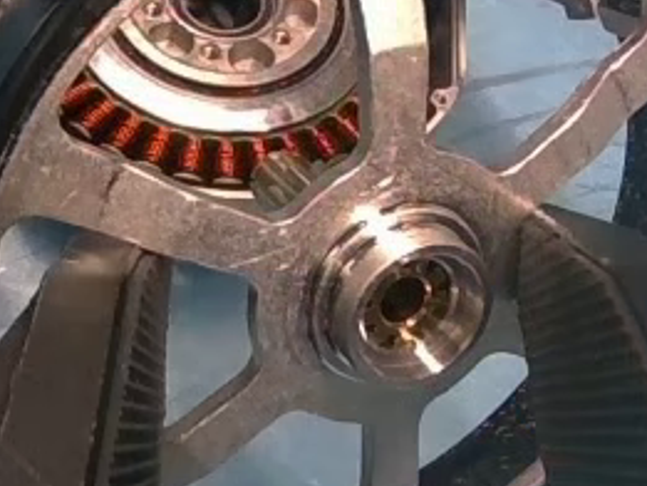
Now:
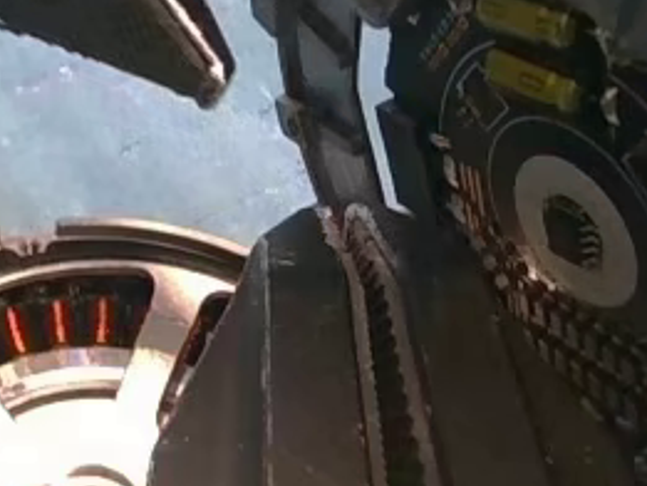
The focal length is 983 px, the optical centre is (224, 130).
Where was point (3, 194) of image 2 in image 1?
out of view
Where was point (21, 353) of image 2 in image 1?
out of view
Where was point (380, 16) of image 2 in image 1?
out of view
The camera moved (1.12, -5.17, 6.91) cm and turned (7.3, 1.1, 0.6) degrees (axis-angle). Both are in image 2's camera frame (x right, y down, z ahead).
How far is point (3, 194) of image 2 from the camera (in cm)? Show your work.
In image 1: out of view, so can't triangulate
Estimated depth ≈ 17.5 cm
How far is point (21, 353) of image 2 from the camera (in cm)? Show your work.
In image 1: out of view, so can't triangulate
Estimated depth ≈ 13.1 cm
